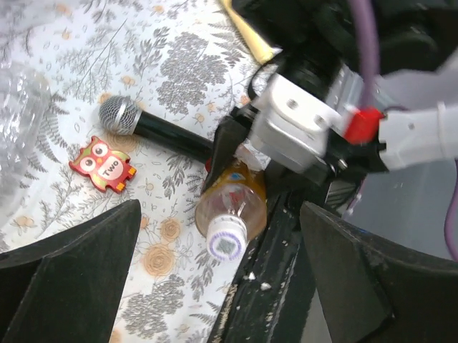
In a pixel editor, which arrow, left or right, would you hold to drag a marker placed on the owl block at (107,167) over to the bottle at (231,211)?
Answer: right
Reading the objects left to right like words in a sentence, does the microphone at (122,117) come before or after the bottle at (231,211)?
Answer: before
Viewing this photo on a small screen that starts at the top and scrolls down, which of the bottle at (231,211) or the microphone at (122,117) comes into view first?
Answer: the microphone
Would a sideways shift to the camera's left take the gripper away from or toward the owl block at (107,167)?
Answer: toward
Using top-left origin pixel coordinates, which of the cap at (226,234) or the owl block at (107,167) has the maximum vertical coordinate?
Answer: the cap
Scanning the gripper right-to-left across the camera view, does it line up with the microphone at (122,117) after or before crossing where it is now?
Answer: after
